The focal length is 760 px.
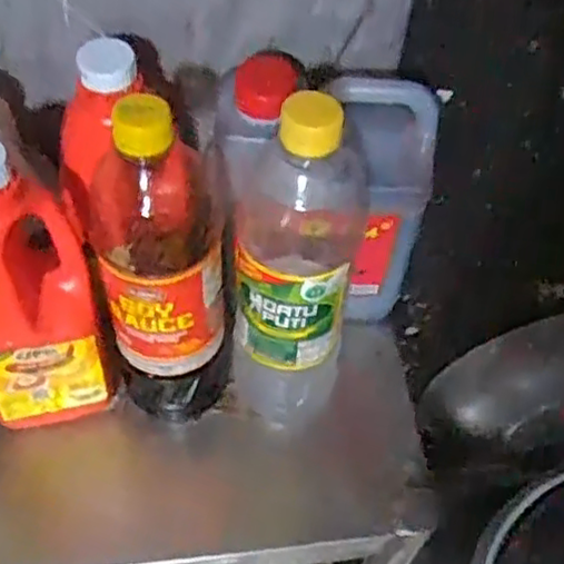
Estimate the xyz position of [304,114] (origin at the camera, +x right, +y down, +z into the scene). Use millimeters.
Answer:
(11, -84, 376)

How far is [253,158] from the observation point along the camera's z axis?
47.5 cm

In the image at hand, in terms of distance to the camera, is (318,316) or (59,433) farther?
(59,433)

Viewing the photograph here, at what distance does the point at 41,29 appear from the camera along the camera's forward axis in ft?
1.548

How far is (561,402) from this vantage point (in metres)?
0.993

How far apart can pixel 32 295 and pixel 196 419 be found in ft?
0.603

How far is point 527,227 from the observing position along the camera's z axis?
74.9cm

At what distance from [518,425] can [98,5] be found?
80.1 cm

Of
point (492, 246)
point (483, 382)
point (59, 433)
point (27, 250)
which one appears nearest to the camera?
point (27, 250)

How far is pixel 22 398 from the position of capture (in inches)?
20.99

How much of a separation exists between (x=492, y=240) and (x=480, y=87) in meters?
0.240

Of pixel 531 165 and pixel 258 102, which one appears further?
pixel 531 165

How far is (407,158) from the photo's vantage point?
1.615ft

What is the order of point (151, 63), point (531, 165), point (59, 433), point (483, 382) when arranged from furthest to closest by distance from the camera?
point (483, 382) > point (531, 165) > point (59, 433) > point (151, 63)

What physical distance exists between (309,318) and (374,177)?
0.333 ft

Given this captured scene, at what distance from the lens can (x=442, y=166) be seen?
67.8 centimetres

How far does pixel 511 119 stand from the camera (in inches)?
23.68

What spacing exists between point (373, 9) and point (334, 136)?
6.33 inches

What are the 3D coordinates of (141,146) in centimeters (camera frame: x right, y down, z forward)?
(-7.0, -6.8, 37.6)

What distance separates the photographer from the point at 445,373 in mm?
980

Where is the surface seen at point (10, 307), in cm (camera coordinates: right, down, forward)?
(-16.1, 1.5, 45.4)

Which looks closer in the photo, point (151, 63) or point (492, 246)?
point (151, 63)

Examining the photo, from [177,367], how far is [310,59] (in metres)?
0.233
